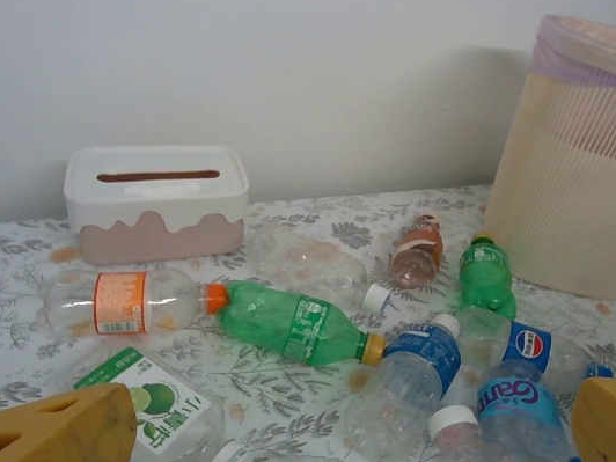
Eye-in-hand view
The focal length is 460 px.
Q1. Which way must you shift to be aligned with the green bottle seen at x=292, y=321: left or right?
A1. Left.

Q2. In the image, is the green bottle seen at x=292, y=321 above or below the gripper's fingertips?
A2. Above.

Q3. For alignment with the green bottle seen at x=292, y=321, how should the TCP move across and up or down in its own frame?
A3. Left: 5.2 centimetres / down: 18.0 centimetres.

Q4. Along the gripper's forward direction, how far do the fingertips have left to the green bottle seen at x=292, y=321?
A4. 27.4 centimetres.

